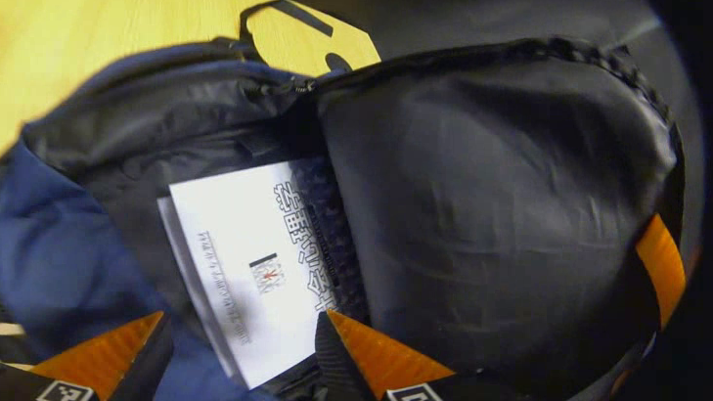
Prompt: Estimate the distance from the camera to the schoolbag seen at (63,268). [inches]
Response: about 4.0 inches

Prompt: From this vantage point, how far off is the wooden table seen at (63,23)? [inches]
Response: about 5.1 inches

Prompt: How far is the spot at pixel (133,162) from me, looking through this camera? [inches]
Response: about 5.5 inches

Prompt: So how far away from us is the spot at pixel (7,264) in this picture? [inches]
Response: about 2.9 inches

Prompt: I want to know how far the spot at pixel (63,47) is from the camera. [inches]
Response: about 5.2 inches

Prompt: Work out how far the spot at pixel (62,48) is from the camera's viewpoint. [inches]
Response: about 5.2 inches

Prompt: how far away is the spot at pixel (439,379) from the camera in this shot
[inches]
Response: about 3.2 inches

